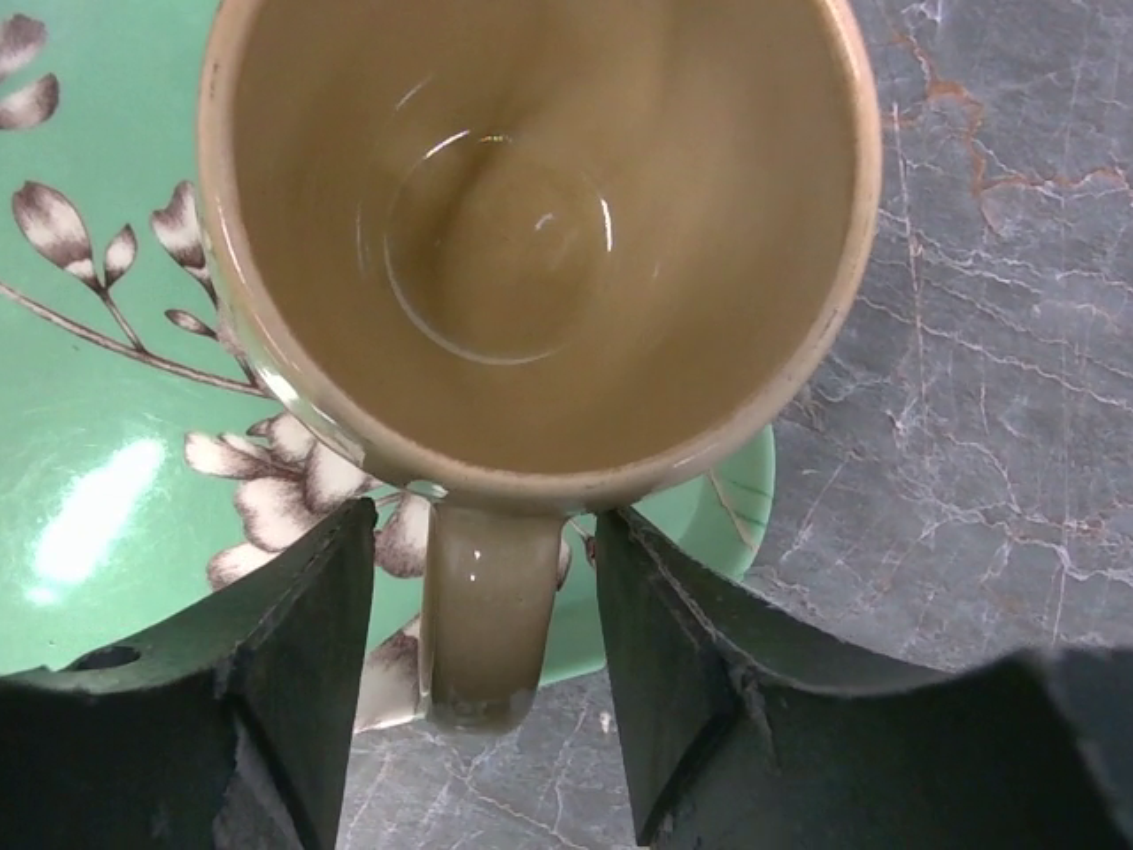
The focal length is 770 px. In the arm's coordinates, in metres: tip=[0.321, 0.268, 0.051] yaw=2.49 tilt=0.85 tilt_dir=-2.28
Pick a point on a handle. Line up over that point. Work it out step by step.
Handle: at (493, 549)
Going straight down, the gripper lands at: (483, 513)
Offset right in the image ~ -0.001 m
Offset up in the image ~ 0.001 m
Image right, in the arm's axes = (cos(yaw), sin(yaw)) = (cos(2.49), sin(2.49)) = (-0.795, 0.606)
Image up, in the arm's axes = (-sin(yaw), cos(yaw)) = (-0.606, -0.795)
Move = offset right * image right + offset up * image up = -0.001 * (-0.795, 0.606) + 0.001 * (-0.606, -0.795) = (0.000, -0.001) m
New position = tip + move = (0.321, 0.268) + (0.000, -0.001) = (0.321, 0.267) m
Length of the move = sqrt(0.000**2 + (-0.001)**2) = 0.001 m
Lined up before moving (within 0.02 m)? 0.001 < 0.02, so yes
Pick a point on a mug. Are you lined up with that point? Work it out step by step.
Mug: at (540, 193)
Going straight down, the gripper lands at: (483, 513)
Offset right in the image ~ 0.013 m
Offset up in the image ~ 0.065 m
Image right, in the arm's axes = (cos(yaw), sin(yaw)) = (cos(2.49), sin(2.49)) = (-0.795, 0.606)
Image up, in the arm's axes = (-sin(yaw), cos(yaw)) = (-0.606, -0.795)
Move = offset right * image right + offset up * image up = 0.013 * (-0.795, 0.606) + 0.065 * (-0.606, -0.795) = (-0.050, -0.044) m
New position = tip + move = (0.321, 0.268) + (-0.050, -0.044) = (0.271, 0.224) m
Length of the move = sqrt((-0.050)**2 + (-0.044)**2) = 0.067 m
Lined up (within 0.02 m)? 0.067 >= 0.02, so no
